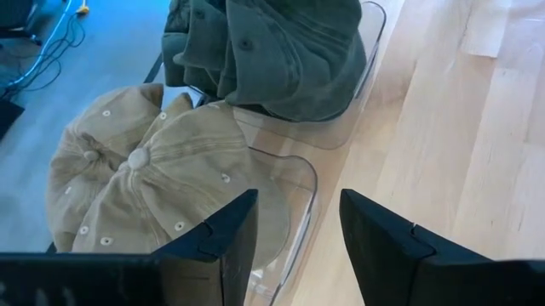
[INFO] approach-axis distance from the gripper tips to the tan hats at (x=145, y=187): 4 in
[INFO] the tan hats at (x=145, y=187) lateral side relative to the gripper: left
